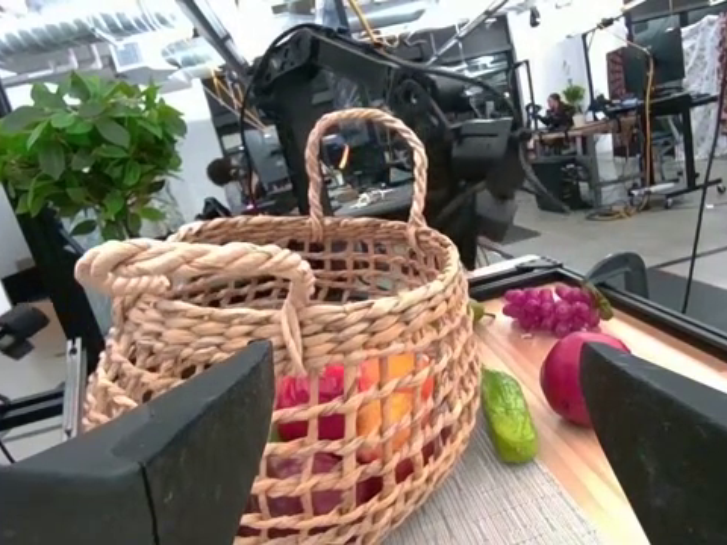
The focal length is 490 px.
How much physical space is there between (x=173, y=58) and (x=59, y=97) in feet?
14.664

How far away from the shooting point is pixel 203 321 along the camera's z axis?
27.2 cm

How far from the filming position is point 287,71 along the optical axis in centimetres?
64.1

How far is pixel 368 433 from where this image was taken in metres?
0.259

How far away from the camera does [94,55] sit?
13.988ft

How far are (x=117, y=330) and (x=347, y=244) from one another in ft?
0.753

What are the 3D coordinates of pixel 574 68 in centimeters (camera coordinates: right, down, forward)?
(211.7, -203.4, 475.3)

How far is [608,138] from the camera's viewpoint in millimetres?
4742

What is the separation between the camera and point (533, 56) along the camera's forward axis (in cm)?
484.0

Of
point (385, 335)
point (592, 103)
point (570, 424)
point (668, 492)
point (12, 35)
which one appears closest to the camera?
point (668, 492)

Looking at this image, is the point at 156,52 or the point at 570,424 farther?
the point at 156,52

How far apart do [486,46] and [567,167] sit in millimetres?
1481

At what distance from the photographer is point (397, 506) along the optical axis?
27.5 centimetres

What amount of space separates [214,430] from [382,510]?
0.750 feet

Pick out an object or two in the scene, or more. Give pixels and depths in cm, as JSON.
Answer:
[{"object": "small cucumber", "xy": [509, 417], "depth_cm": 39.5}]

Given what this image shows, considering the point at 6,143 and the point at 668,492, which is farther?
the point at 6,143

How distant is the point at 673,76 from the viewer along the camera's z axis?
3997 millimetres

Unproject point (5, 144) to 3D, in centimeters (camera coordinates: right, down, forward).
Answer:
(-38.7, -13.9, 55.0)
